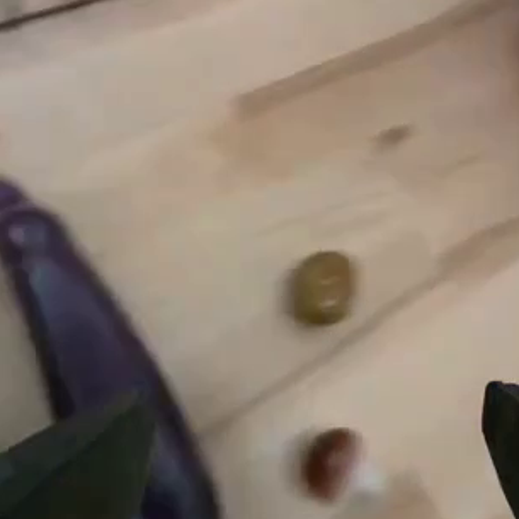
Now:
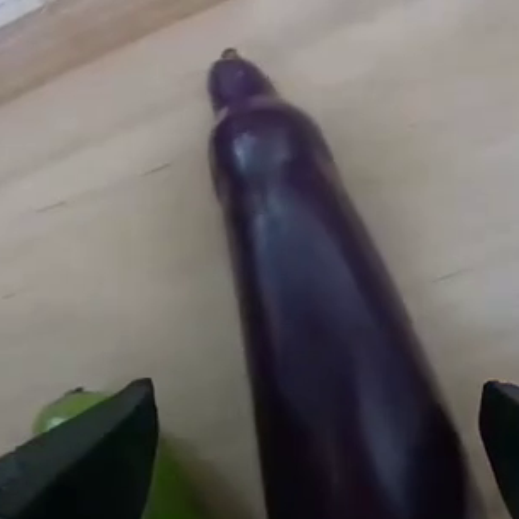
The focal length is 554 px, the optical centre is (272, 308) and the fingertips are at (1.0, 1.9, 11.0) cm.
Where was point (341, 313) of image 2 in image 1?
[97, 330]
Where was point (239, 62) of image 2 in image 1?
[3, 182]
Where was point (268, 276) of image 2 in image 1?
[47, 307]
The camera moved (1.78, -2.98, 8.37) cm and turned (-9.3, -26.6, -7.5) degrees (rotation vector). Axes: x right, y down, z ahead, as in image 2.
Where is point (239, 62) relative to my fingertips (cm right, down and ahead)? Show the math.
In image 1: (3, 182)
Lens distortion: small
Corrected for the turn = (3, 182) rotated by (9.3, 26.6, 7.5) degrees = (296, 83)
Disparity in x = 296 − 239 = 57 px
Pixels from centre = 296 − 272 = 24 px
Depth = (focal length × move right − pixels from centre × move ahead) ÷ disparity = (554 × 1.78 − 24 × 8.37) ÷ 57 = (986.12 − 200.88) ÷ 57 = 785.24 ÷ 57 = 13.8 cm
Right of the camera = (x − centre x) × depth ÷ focal length = (239 − 272) × 13.8 ÷ 554 = -0.8 cm
Down from the camera = (y − centre y) × depth ÷ focal length = (62 − 308) × 13.8 ÷ 554 = -6.1 cm
From the fingertips = (right, down, depth) − fingertips = (-0.8, -6.1, 13.8) − (1.0, 1.9, 11.0) = (-1.8, -8.0, 2.8) cm
Between the fingers? no
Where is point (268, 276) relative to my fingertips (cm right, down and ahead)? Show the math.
In image 1: (47, 307)
Lens distortion: small
Corrected for the turn = (47, 307) rotated by (9.3, 26.6, 7.5) degrees = (322, 207)
Disparity in y = 207 − 276 = -69 px
Pixels from centre = 207 − 308 = -101 px
Depth = (focal length × move down − pixels from centre × move ahead) ÷ disparity = (554 × (-2.98) − (-101) × 8.37) ÷ (-69) = (-1650.92 − (-845.37)) ÷ (-69) = -805.55 ÷ (-69) = 11.7 cm
Right of the camera = (x − centre x) × depth ÷ focal length = (268 − 272) × 11.7 ÷ 554 = -0.1 cm
Down from the camera = (y − centre y) × depth ÷ focal length = (276 − 308) × 11.7 ÷ 554 = -0.7 cm
From the fingertips = (right, down, depth) − fingertips = (-0.1, -0.7, 11.7) − (1.0, 1.9, 11.0) = (-1.1, -2.6, 0.7) cm
Between the fingers? no
